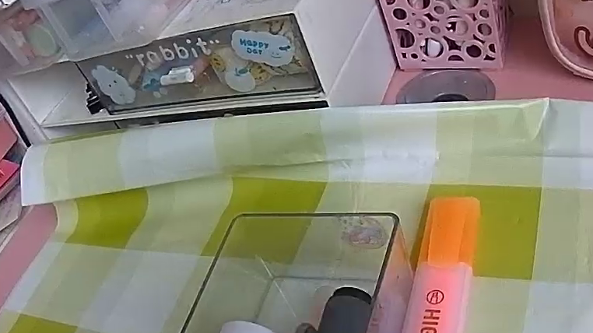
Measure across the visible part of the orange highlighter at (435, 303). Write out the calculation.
Actual size ≈ 2.3 cm
Endpoints: (410, 299), (467, 309)
Apparent size = √((467 − 410)² + (309 − 299)²) = 58 px
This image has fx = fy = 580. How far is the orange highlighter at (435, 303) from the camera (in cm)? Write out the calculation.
Depth = focal length × actual size / apparent size = 580 × 2.3 / 58 = 23.0 cm
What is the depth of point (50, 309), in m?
0.316
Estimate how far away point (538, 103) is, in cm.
25.5
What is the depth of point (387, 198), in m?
0.280
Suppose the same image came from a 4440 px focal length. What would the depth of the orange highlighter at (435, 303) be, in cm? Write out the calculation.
Depth = focal length × actual size / apparent size = 4440 × 2.3 / 58 = 176.1 cm
